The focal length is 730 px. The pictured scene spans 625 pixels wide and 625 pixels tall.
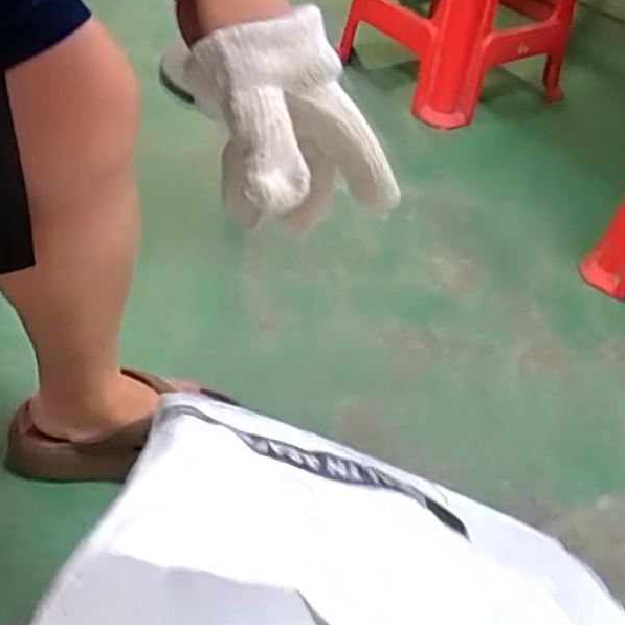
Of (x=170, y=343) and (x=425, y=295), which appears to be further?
(x=425, y=295)

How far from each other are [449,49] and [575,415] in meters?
0.76

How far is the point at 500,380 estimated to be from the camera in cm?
98.1

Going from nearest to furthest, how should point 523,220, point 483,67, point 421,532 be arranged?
point 421,532, point 523,220, point 483,67

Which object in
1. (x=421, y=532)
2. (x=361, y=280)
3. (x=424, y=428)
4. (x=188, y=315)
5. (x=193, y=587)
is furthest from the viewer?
(x=361, y=280)

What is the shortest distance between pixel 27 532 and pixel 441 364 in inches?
21.26

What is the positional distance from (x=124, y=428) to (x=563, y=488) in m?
0.51

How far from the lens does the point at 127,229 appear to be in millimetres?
586

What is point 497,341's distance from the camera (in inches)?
40.77

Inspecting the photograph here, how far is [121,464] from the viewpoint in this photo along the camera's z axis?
785 mm

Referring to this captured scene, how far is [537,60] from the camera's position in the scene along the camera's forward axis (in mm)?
1616

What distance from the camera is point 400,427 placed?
35.53 inches

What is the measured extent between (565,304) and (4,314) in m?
0.80

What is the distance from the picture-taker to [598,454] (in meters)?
0.90

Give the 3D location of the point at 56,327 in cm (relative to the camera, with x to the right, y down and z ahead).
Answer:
(-22.2, 1.2, 62.6)

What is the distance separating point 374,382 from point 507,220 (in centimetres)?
48.2

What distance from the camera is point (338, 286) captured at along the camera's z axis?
109.4cm

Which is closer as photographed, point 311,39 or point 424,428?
point 311,39

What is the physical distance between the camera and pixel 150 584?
1.336ft

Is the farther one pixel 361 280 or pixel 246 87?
pixel 361 280

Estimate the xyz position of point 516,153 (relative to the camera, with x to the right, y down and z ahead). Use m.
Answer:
(0.417, -0.328, 1.498)

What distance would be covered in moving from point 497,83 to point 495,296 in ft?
2.39

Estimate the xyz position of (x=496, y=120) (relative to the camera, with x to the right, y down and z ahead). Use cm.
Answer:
(39.6, -41.3, 156.4)
